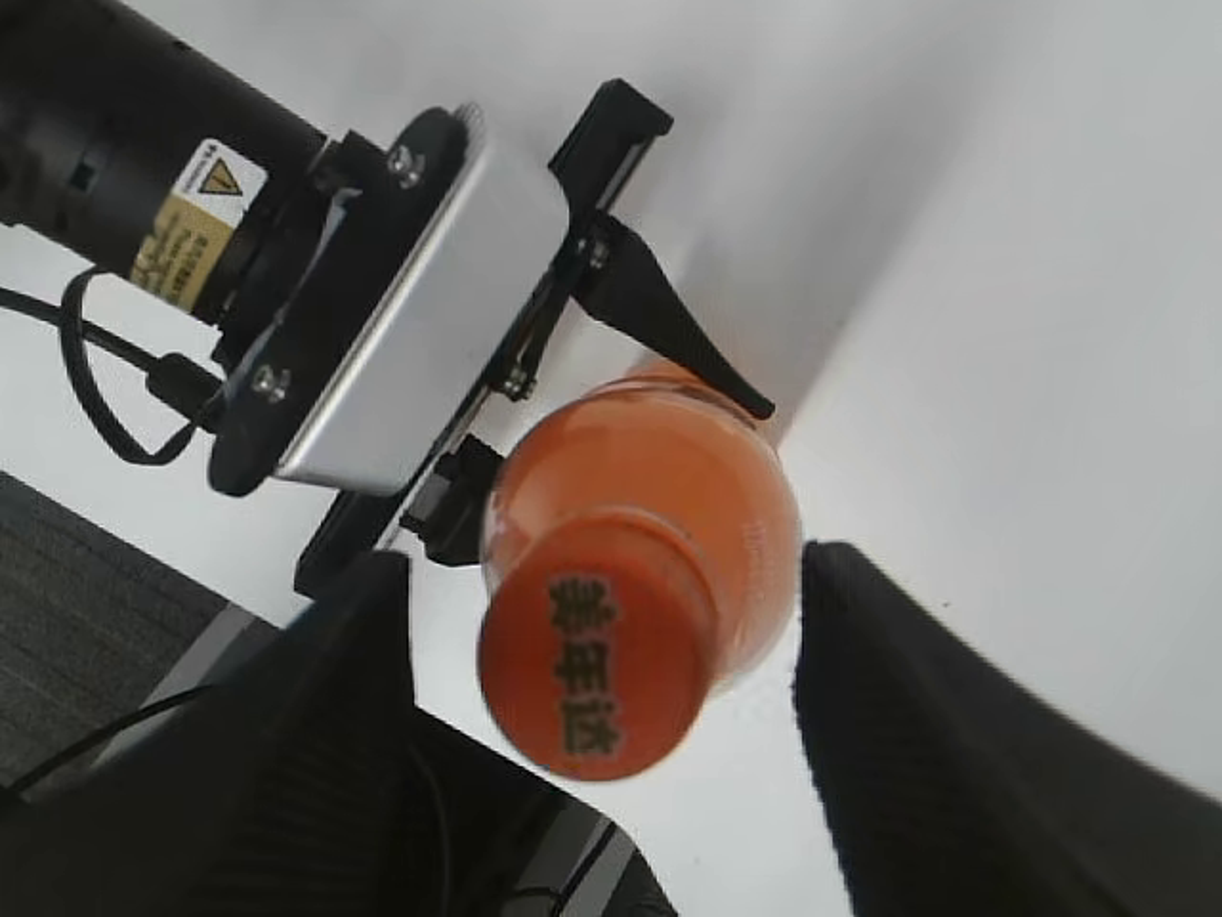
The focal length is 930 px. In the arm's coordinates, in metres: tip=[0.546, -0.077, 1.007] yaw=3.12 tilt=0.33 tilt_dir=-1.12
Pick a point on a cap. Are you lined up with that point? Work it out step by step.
Cap: pixel (596, 658)
Where the gripper would land: (606, 620)
Error right in the image ≈ 0.001 m
Error up in the image ≈ -0.001 m
Image right, in the arm's axes = (cos(yaw), sin(yaw)) = (cos(3.12), sin(3.12)) = (-1.000, 0.022)
Image up, in the arm's axes = (-sin(yaw), cos(yaw)) = (-0.022, -1.000)
Move = error right * image right + error up * image up = 0.001 * (-1.000, 0.022) + (-0.001) * (-0.022, -1.000) = (-0.001, 0.001) m
Goal = tip + move = (0.546, -0.077) + (-0.001, 0.001) = (0.545, -0.076) m
Distance to move = sqrt((-0.001)^2 + 0.001^2) = 0.001 m
Lined up (within 0.02 m)? 0.001 < 0.02, so yes
